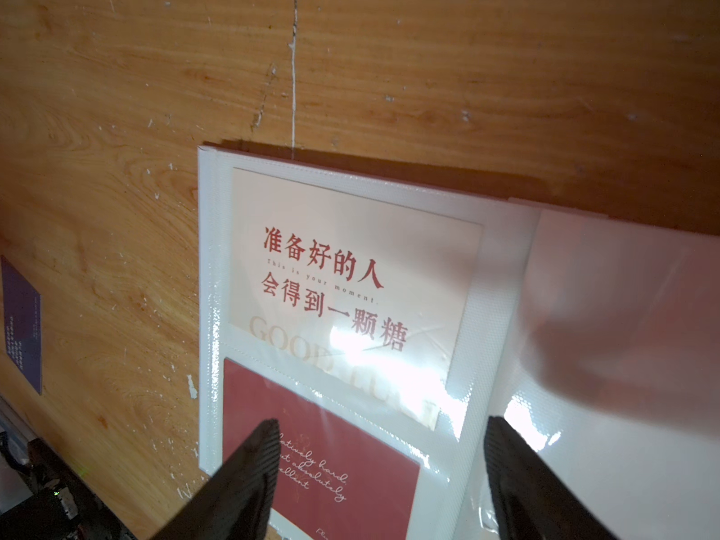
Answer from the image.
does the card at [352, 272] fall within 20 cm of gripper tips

Yep.

